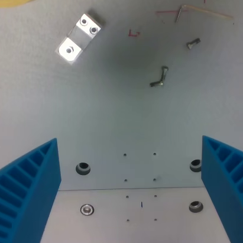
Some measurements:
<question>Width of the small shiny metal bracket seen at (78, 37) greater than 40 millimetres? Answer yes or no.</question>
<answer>no</answer>
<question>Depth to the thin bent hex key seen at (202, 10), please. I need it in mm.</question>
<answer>284 millimetres</answer>
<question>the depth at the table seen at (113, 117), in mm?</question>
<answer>322 millimetres</answer>
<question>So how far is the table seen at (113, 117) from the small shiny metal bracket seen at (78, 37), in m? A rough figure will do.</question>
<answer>0.08 metres</answer>
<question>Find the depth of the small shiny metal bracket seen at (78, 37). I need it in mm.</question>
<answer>284 millimetres</answer>
